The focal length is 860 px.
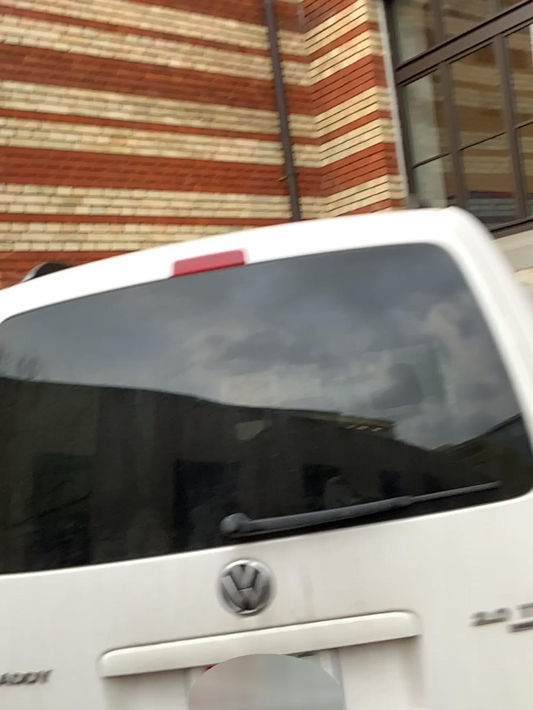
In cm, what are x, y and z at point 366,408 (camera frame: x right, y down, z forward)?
(21, 11, 177)

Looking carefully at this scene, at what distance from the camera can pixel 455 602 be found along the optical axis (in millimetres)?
1679

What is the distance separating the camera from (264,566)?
1715 mm

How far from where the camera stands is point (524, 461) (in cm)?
172

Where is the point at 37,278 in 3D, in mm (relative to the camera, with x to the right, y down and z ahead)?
(-531, -177, 2021)

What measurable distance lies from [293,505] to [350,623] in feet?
0.83

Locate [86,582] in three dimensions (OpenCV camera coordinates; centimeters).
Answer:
(-37, 47, 179)

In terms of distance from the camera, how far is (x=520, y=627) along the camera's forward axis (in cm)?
168

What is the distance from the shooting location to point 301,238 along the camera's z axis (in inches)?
75.1

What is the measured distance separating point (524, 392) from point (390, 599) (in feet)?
1.64

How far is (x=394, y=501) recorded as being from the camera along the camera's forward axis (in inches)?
67.2

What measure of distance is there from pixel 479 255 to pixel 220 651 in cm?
100

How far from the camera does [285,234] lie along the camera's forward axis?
1922 millimetres

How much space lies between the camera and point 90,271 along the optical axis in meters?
1.99

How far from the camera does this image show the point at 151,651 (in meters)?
1.74
